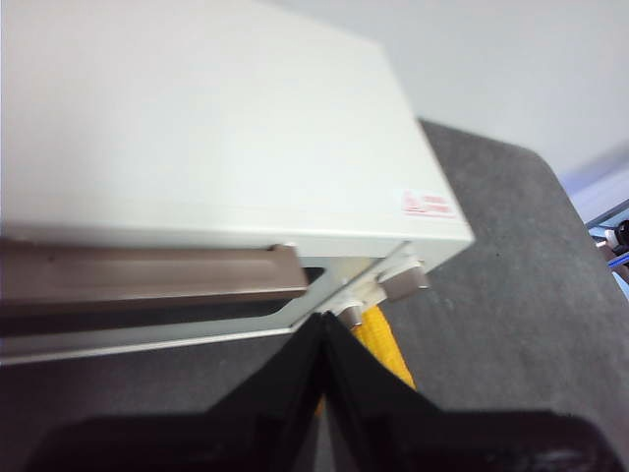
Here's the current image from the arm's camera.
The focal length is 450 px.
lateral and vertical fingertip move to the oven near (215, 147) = 55 mm left / 34 mm up
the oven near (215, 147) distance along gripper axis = 124 mm
